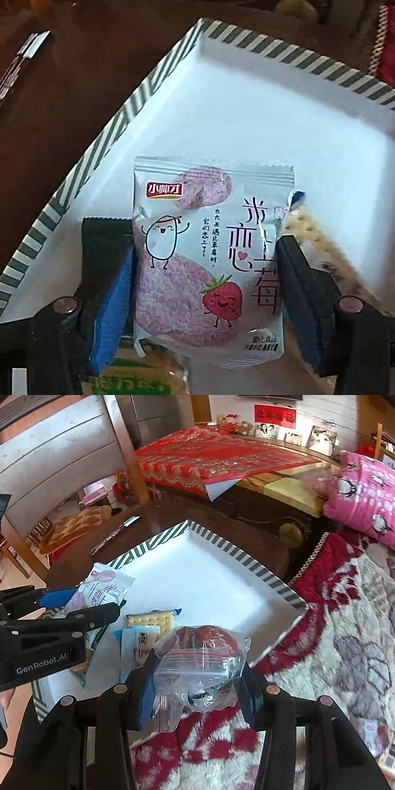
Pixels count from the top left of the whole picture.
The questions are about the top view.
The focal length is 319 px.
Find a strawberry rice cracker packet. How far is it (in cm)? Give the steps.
Location: (209, 257)
Opposite edges: (137, 257), (276, 265)
Apparent span = √((276 − 137)² + (265 − 257)²) = 139 px
Actual span ≈ 4.8 cm
Distance from the camera = focal length × actual span ÷ apparent span = 319 × 4.8 ÷ 139 = 11.0 cm
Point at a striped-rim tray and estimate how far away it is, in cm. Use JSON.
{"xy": [313, 65], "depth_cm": 22.9}
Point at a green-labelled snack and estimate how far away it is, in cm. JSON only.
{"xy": [134, 392], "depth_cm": 11.3}
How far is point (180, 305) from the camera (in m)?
0.10
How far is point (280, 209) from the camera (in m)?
0.12
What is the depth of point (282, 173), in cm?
12.3
